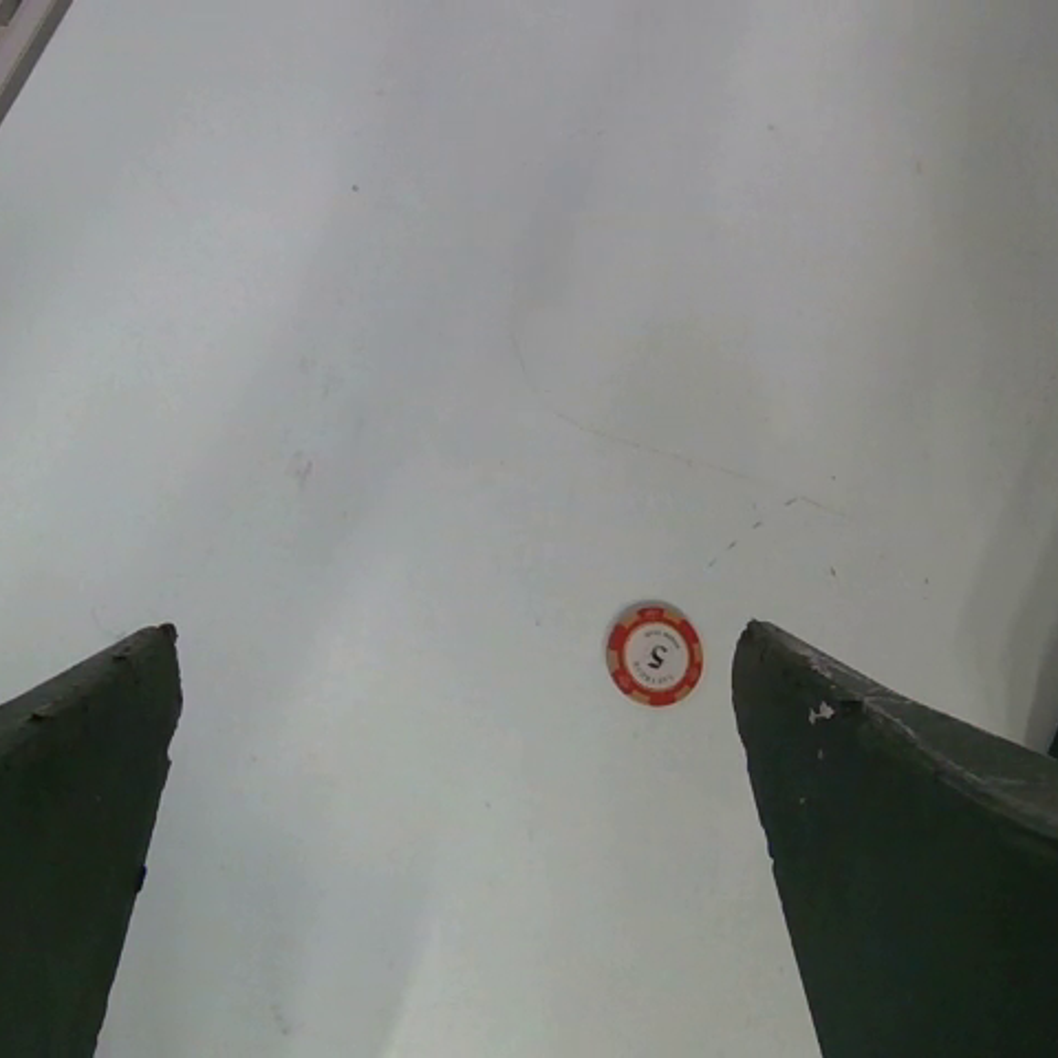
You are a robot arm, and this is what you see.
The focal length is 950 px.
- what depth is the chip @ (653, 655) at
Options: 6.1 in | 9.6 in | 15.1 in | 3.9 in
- 15.1 in
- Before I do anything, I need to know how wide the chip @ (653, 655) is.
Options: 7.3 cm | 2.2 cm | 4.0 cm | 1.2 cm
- 4.0 cm
